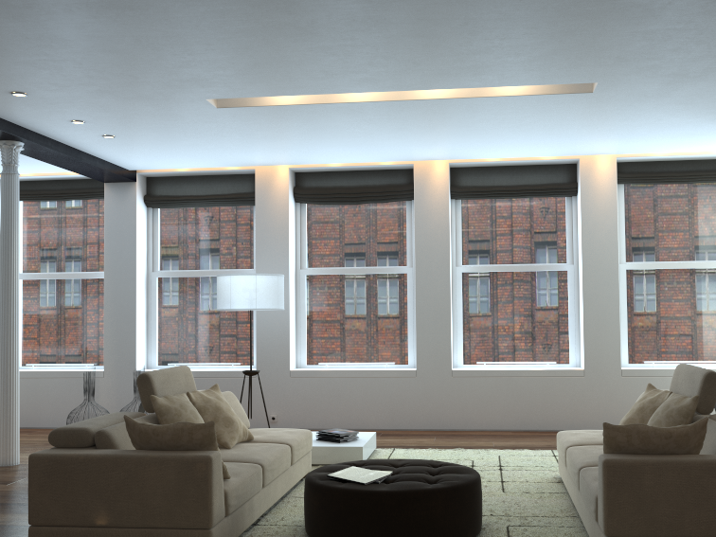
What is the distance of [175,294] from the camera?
33.4 feet

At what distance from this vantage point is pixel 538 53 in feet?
18.0

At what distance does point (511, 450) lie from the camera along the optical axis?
307 inches

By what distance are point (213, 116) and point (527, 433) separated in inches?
185

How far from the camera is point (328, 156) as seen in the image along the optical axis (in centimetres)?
903

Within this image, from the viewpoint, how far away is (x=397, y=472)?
5.04 m

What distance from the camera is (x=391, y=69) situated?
5.84 meters

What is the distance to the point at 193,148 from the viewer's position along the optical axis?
8530mm

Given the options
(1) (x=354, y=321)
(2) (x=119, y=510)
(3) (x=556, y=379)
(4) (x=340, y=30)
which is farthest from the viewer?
(1) (x=354, y=321)

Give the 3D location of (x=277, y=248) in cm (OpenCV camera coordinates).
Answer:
(-92, -23, 969)

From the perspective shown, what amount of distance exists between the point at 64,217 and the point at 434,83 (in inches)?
238

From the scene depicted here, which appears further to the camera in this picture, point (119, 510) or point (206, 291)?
point (206, 291)

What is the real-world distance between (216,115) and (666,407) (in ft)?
14.1

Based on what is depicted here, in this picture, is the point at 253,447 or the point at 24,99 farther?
the point at 24,99

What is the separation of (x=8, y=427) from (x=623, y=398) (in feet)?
20.3

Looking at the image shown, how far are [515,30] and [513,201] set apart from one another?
4.77m

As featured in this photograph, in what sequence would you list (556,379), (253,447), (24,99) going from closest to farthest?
1. (253,447)
2. (24,99)
3. (556,379)

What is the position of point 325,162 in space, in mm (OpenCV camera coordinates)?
(-361, -1178, 9364)

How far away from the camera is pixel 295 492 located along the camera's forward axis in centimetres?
610

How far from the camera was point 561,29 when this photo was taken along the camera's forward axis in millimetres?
5030

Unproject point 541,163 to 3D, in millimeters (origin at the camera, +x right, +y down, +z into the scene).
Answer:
(2083, -1194, 9498)

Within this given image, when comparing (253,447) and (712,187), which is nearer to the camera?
(253,447)

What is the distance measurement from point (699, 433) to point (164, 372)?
133 inches
